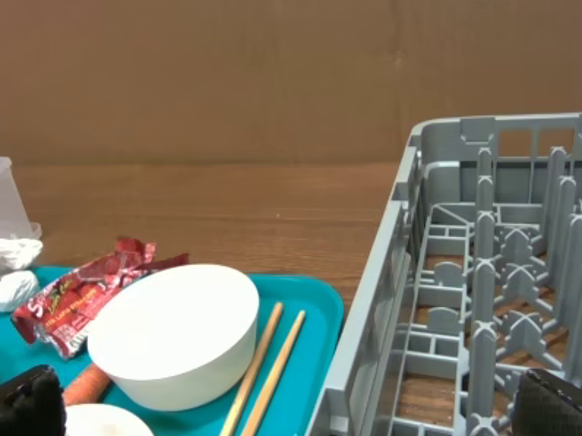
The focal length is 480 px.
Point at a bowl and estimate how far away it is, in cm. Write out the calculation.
Pixel: (171, 335)
Edge pixels: (124, 390), (240, 274)
Size in the image = √((240 - 124)² + (390 - 274)²) = 164 px
Physical size ≈ 11.2 cm
Depth = focal length · physical size / size in the image = 480 · 11.2 / 164 = 32.8 cm
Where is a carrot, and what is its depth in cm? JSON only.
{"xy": [84, 391], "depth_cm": 31.9}
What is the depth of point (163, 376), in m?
0.28
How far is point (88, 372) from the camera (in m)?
0.34
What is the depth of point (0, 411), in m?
0.07
